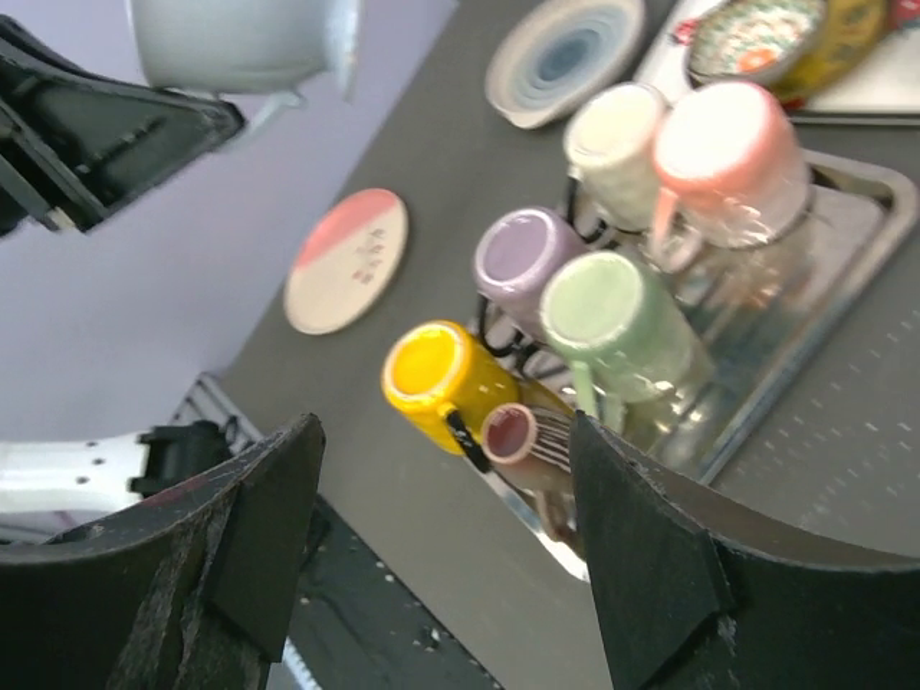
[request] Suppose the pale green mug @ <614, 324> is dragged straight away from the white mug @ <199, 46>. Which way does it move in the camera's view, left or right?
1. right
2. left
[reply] 1
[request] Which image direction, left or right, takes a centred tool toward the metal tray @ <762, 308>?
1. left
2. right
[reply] 2
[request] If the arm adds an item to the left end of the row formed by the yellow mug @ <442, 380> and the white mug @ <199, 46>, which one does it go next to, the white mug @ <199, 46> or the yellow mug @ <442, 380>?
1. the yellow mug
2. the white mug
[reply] 2
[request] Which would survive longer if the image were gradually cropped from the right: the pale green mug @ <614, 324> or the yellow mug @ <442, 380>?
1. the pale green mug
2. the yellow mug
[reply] 2
